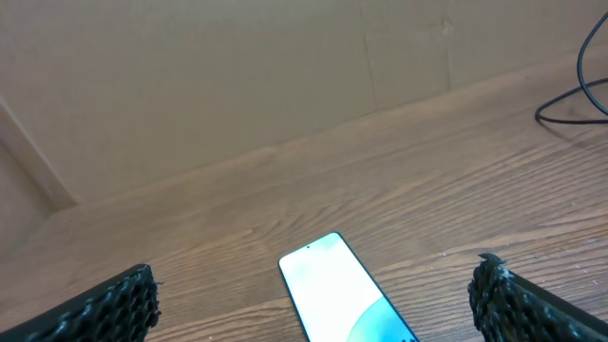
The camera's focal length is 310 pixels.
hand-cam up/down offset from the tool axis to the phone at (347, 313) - 14.9cm down.
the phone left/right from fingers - 3.6cm right.
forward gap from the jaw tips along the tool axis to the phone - 10.9cm.
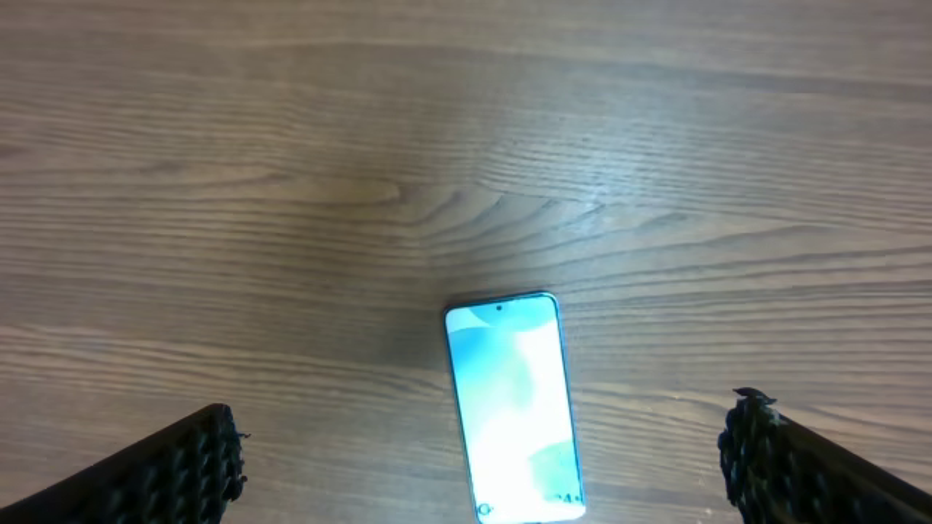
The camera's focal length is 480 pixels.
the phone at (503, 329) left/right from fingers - 2.4cm right.
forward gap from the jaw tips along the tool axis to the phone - 18.8cm.
